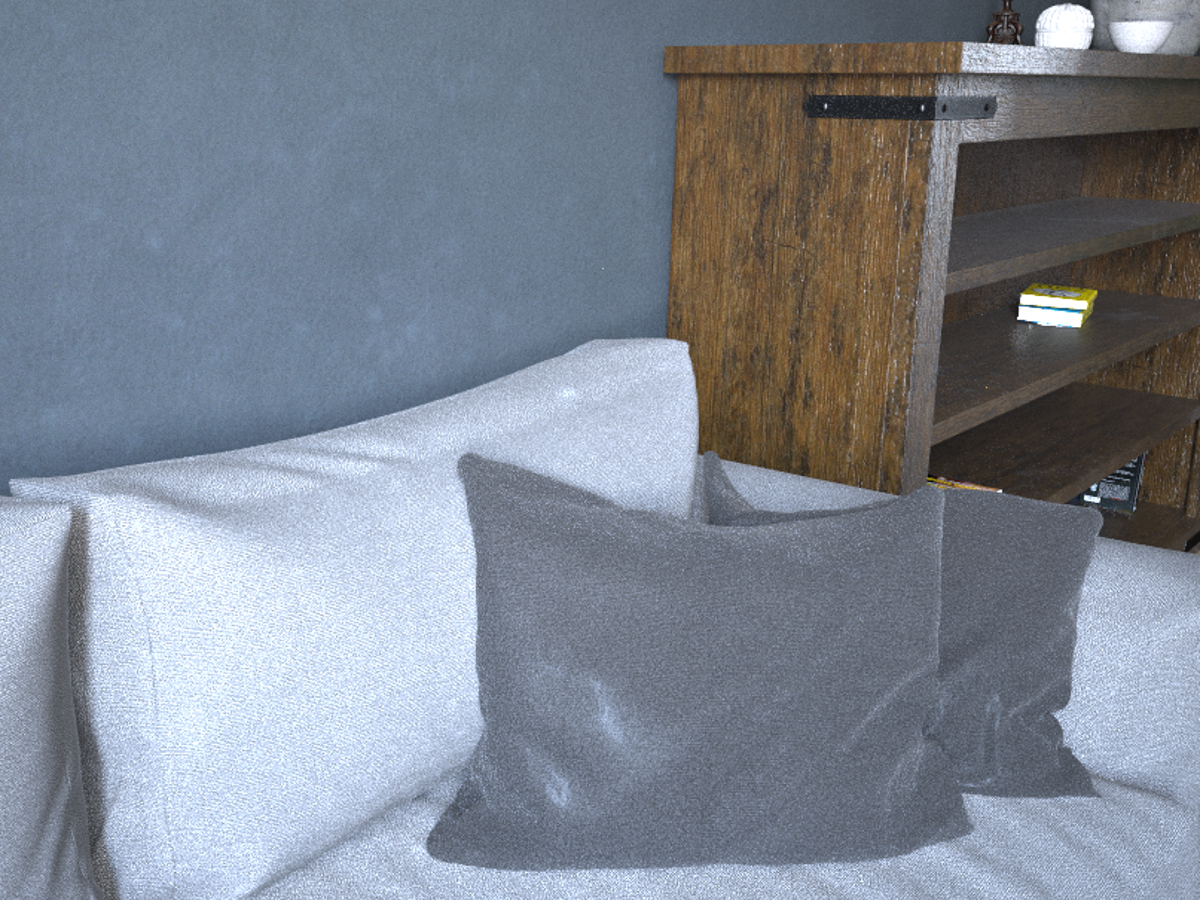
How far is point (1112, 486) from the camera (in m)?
3.269
